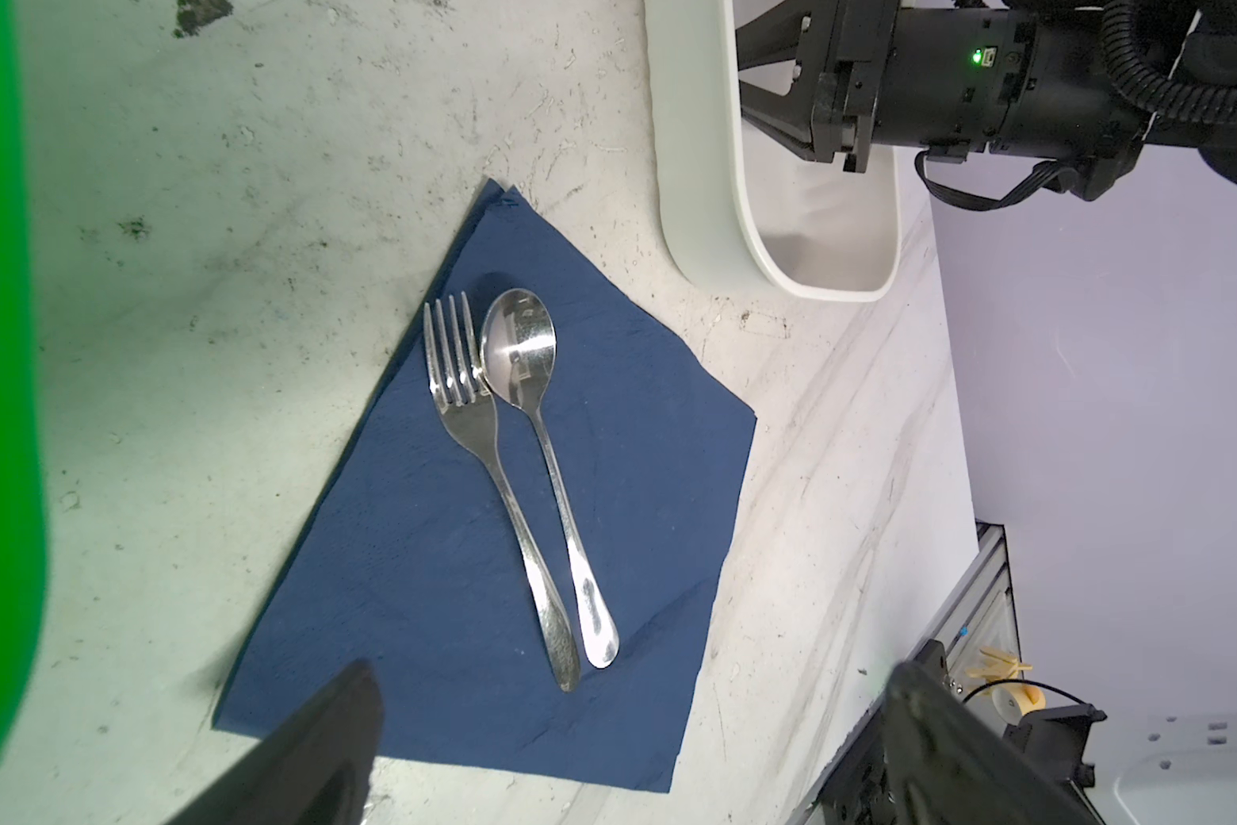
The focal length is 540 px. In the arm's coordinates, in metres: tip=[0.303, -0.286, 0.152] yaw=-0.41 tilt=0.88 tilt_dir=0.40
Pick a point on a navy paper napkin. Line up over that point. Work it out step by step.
Navy paper napkin: pixel (401, 589)
Where the gripper would land: (400, 579)
Gap right in the picture ≈ 0.001 m
Gap up in the picture ≈ -0.003 m
Picture right, in the arm's axes = (cos(yaw), sin(yaw)) = (cos(-0.41), sin(-0.41)) = (0.917, -0.399)
Picture up, in the arm's axes = (-sin(yaw), cos(yaw)) = (0.399, 0.917)
Move = gap right × picture right + gap up × picture up = 0.001 × (0.917, -0.399) + (-0.003) × (0.399, 0.917) = (0.000, -0.003) m
Target = tip + move = (0.303, -0.286) + (0.000, -0.003) = (0.303, -0.289) m
Distance to move = √(0.000² + (-0.003)²) = 0.003 m
Lined up before moving (within 0.02 m)? 0.003 < 0.02, so yes
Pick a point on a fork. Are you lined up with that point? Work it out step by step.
Fork: pixel (459, 390)
Where the gripper would land: (400, 579)
Gap right in the picture ≈ 0.018 m
Gap up in the picture ≈ 0.066 m
Picture right, in the arm's axes = (cos(yaw), sin(yaw)) = (cos(-0.41), sin(-0.41)) = (0.917, -0.399)
Picture up, in the arm's axes = (-sin(yaw), cos(yaw)) = (0.399, 0.917)
Move = gap right × picture right + gap up × picture up = 0.018 × (0.917, -0.399) + 0.066 × (0.399, 0.917) = (0.043, 0.053) m
Target = tip + move = (0.303, -0.286) + (0.043, 0.053) = (0.346, -0.233) m
Distance to move = √(0.043² + 0.053²) = 0.068 m
Lined up (within 0.02 m)? 0.068 ≥ 0.02, so no
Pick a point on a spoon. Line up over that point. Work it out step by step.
Spoon: pixel (518, 324)
Where the gripper would land: (400, 579)
Gap right in the picture ≈ 0.035 m
Gap up in the picture ≈ 0.090 m
Picture right, in the arm's axes = (cos(yaw), sin(yaw)) = (cos(-0.41), sin(-0.41)) = (0.917, -0.399)
Picture up, in the arm's axes = (-sin(yaw), cos(yaw)) = (0.399, 0.917)
Move = gap right × picture right + gap up × picture up = 0.035 × (0.917, -0.399) + 0.090 × (0.399, 0.917) = (0.068, 0.069) m
Target = tip + move = (0.303, -0.286) + (0.068, 0.069) = (0.371, -0.217) m
Distance to move = √(0.068² + 0.069²) = 0.097 m
Lined up before moving (within 0.02 m)? 0.097 ≥ 0.02, so no
